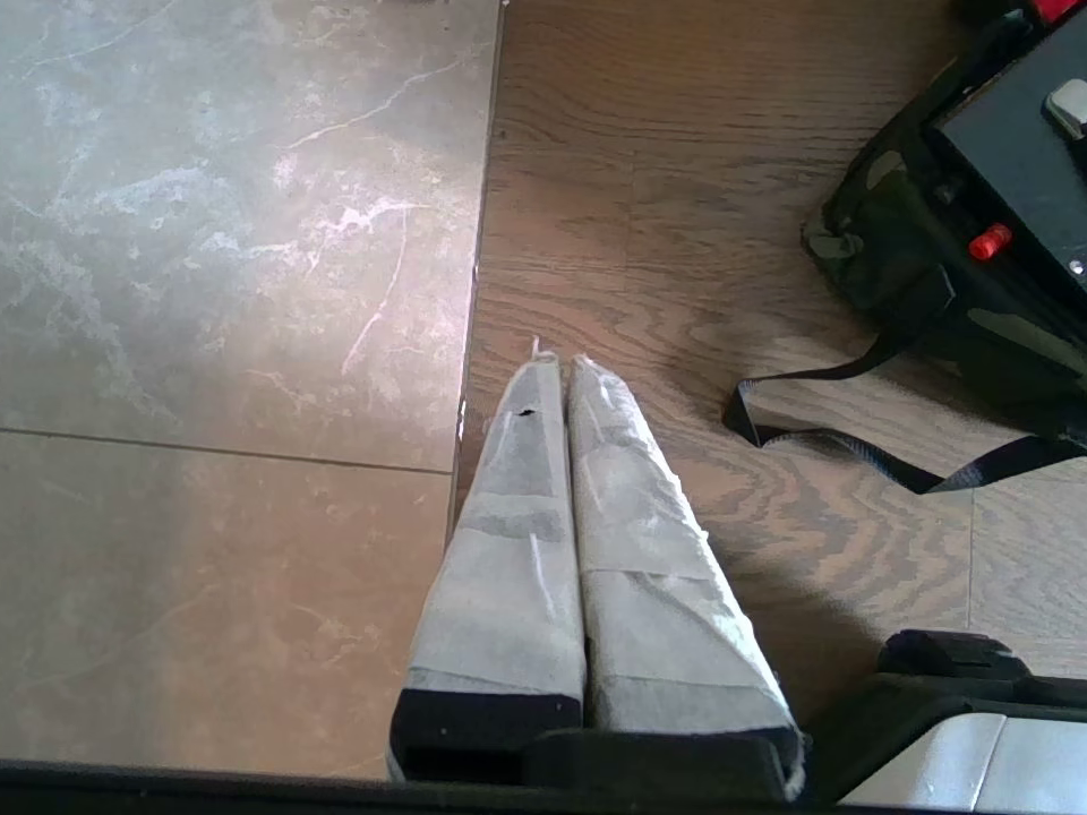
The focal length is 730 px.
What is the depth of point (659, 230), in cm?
61.7
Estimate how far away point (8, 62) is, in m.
0.616
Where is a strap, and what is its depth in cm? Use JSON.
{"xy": [1037, 451], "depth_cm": 53.0}
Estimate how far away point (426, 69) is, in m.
0.628
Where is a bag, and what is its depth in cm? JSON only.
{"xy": [1027, 335], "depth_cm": 50.1}
